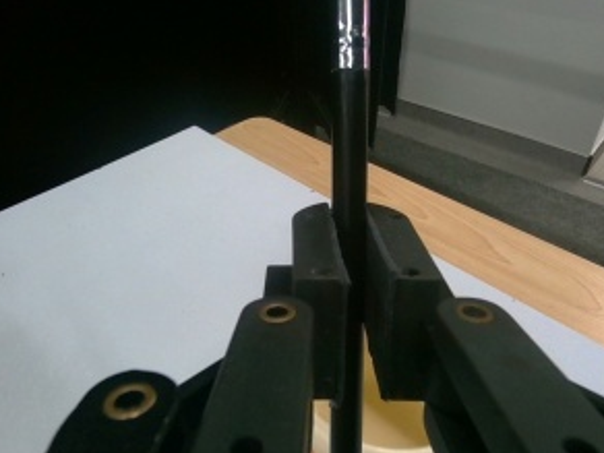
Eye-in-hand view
The camera's distance to pixel column 404, row 125 comes out to 179.8 centimeters.
Ranking pixel column 420, row 170 and pixel column 363, row 280 by depth, the farther comes out as pixel column 420, row 170.
The camera sees pixel column 160, row 439 at a depth of 5.2 centimeters.
A string stretched from pixel column 363, row 280 to pixel column 160, row 439 would measure 5.4 centimeters.
As far as I can tell, pixel column 472, row 137 is 164.7 centimeters from the camera.
In camera coordinates, pixel column 209, row 288 has a depth of 34.1 centimeters.
The distance from pixel column 404, row 125 to pixel column 23, row 325 is 166.7 centimeters.
From where the picture was taken, pixel column 23, row 325 is about 32.2 centimeters away.
